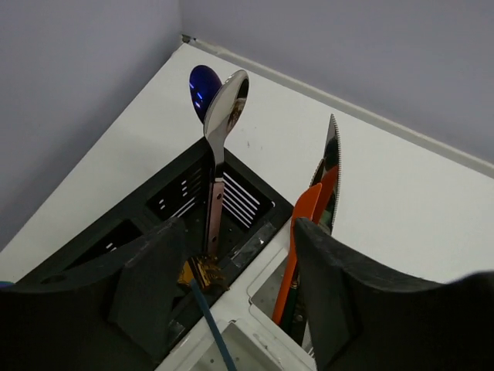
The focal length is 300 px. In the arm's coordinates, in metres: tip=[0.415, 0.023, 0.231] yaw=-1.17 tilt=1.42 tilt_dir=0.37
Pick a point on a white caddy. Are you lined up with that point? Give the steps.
White caddy: pixel (258, 328)
Spot straight below the gripper: (223, 269)
Gap right in the image ≈ 0.027 m
Gap up in the image ≈ -0.040 m
Image right, in the arm's axes = (cos(yaw), sin(yaw)) = (cos(-1.17), sin(-1.17)) = (0.390, -0.921)
Image up, in the arm's axes = (-sin(yaw), cos(yaw)) = (0.921, 0.390)
Move = gap right × image right + gap up × image up = 0.027 × (0.390, -0.921) + (-0.040) × (0.921, 0.390) = (-0.026, -0.040) m
Goal = tip + move = (0.415, 0.023) + (-0.026, -0.040) = (0.389, -0.017) m
Length of the move = √((-0.026)² + (-0.040)²) = 0.048 m
Lined up (within 0.02 m)? 0.048 ≥ 0.02, so no
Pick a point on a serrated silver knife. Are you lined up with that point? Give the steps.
Serrated silver knife: pixel (332, 162)
Spot straight below the gripper: (223, 269)
Gap right in the image ≈ 0.068 m
Gap up in the image ≈ 0.061 m
Image right, in the arm's axes = (cos(yaw), sin(yaw)) = (cos(-1.17), sin(-1.17)) = (0.390, -0.921)
Image up, in the arm's axes = (-sin(yaw), cos(yaw)) = (0.921, 0.390)
Move = gap right × image right + gap up × image up = 0.068 × (0.390, -0.921) + 0.061 × (0.921, 0.390) = (0.083, -0.039) m
Goal = tip + move = (0.415, 0.023) + (0.083, -0.039) = (0.498, -0.016) m
Length of the move = √(0.083² + (-0.039)²) = 0.092 m
Lined up (within 0.02 m)? 0.092 ≥ 0.02, so no
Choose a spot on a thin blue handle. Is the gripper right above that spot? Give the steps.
Thin blue handle: pixel (212, 325)
Spot straight below the gripper: (223, 269)
Gap right in the image ≈ -0.006 m
Gap up in the image ≈ -0.038 m
Image right, in the arm's axes = (cos(yaw), sin(yaw)) = (cos(-1.17), sin(-1.17)) = (0.390, -0.921)
Image up, in the arm's axes = (-sin(yaw), cos(yaw)) = (0.921, 0.390)
Move = gap right × image right + gap up × image up = -0.006 × (0.390, -0.921) + (-0.038) × (0.921, 0.390) = (-0.037, -0.009) m
Goal = tip + move = (0.415, 0.023) + (-0.037, -0.009) = (0.378, 0.014) m
Length of the move = √((-0.037)² + (-0.009)²) = 0.038 m
Lined up (within 0.02 m)? 0.038 ≥ 0.02, so no
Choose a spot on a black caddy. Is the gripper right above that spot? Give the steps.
Black caddy: pixel (166, 197)
Spot straight below the gripper: (223, 269)
Gap right in the image ≈ -0.051 m
Gap up in the image ≈ 0.066 m
Image right, in the arm's axes = (cos(yaw), sin(yaw)) = (cos(-1.17), sin(-1.17)) = (0.390, -0.921)
Image up, in the arm's axes = (-sin(yaw), cos(yaw)) = (0.921, 0.390)
Move = gap right × image right + gap up × image up = -0.051 × (0.390, -0.921) + 0.066 × (0.921, 0.390) = (0.041, 0.073) m
Goal = tip + move = (0.415, 0.023) + (0.041, 0.073) = (0.456, 0.096) m
Length of the move = √(0.041² + 0.073²) = 0.084 m
Lined up (within 0.02 m)? 0.084 ≥ 0.02, so no
